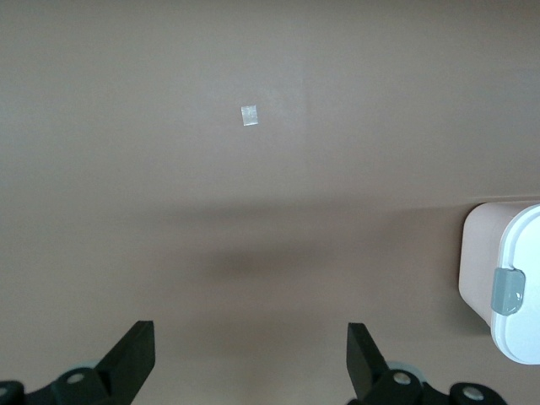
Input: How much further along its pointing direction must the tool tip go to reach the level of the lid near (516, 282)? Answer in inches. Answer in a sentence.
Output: The forward offset of the lid near (516, 282) from the gripper's fingertips along the tool axis is 10.7 in.
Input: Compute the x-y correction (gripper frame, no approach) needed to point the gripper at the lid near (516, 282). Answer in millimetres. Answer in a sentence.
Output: To center the lid near (516, 282) on the tool axis, the gripper moves 342 mm to the right and 65 mm down.
